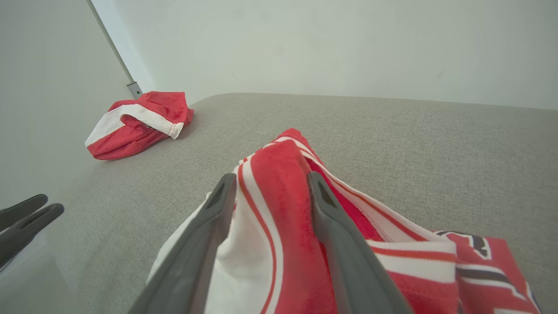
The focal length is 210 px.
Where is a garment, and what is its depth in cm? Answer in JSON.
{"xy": [140, 121], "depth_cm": 35.4}
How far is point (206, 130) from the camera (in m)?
0.385
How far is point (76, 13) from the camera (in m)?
0.734
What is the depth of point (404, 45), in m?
0.437
